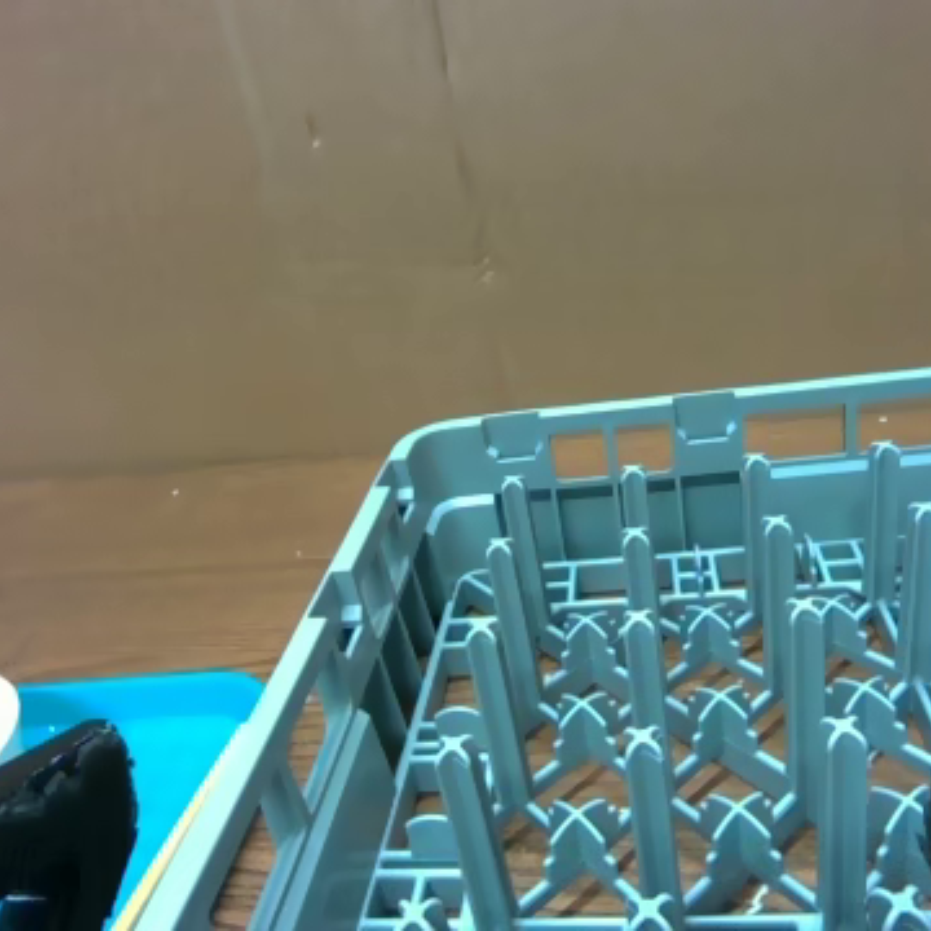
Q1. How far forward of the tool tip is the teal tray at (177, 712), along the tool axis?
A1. 246mm

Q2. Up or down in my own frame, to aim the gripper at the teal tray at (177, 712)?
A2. down

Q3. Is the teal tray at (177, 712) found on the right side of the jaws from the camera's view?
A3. nope

